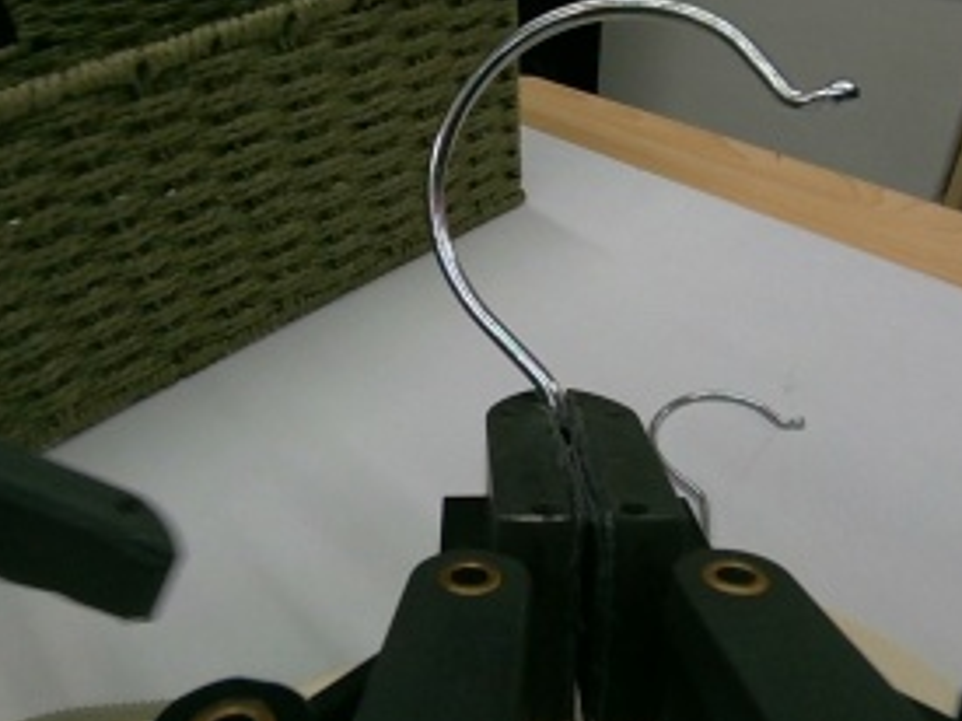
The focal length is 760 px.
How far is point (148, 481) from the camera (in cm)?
26.9
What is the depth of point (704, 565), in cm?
7.4
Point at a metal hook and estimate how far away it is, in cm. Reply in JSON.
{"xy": [708, 397], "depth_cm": 27.3}
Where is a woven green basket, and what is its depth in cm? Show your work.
Pixel: (141, 204)
Opposite edges: (112, 57), (206, 365)
Size in the image = √((206 - 112)² + (365 - 57)²) = 322 px
Real size ≈ 11.7 cm
Distance from the camera = focal length × real size / size in the image = 760 × 11.7 / 322 = 27.6 cm
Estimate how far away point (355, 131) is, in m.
0.305
